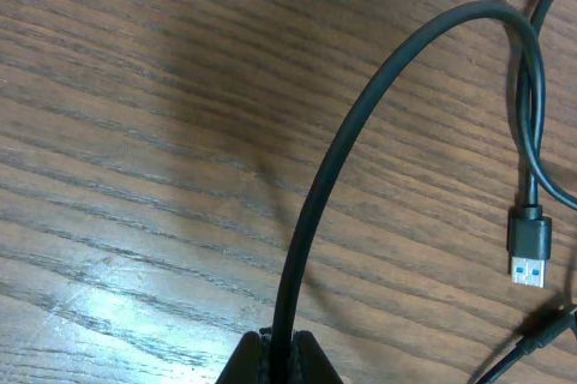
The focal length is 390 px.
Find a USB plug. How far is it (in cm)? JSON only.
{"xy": [529, 245], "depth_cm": 16.5}
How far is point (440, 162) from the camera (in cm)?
15.6
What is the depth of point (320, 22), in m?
0.137
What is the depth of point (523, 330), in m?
0.181
